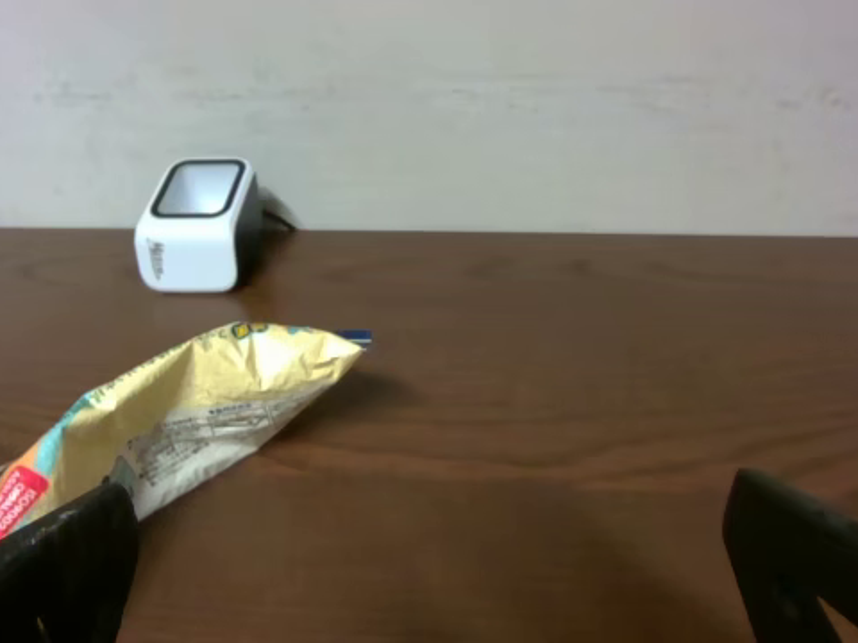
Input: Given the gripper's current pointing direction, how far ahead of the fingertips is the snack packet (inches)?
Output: 6.3
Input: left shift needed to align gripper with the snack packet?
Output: yes
